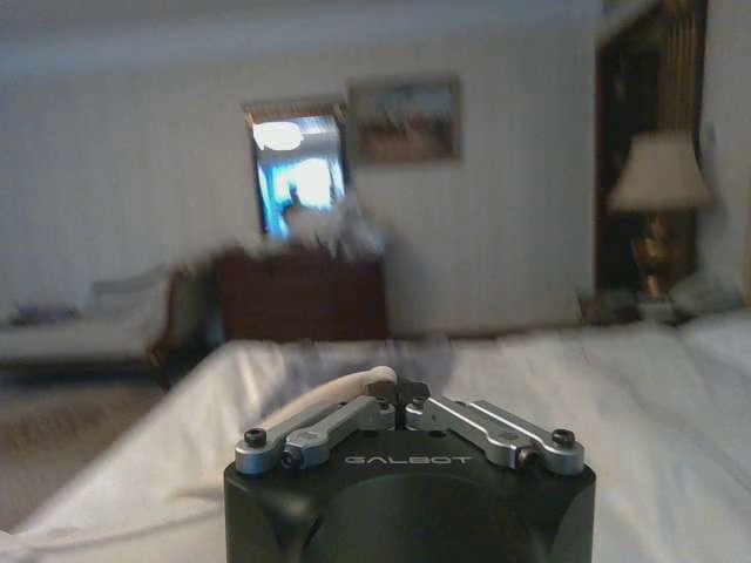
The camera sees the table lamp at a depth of 2.01 metres.
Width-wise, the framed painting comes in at 0.77 metres.
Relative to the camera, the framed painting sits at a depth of 3.38 metres.
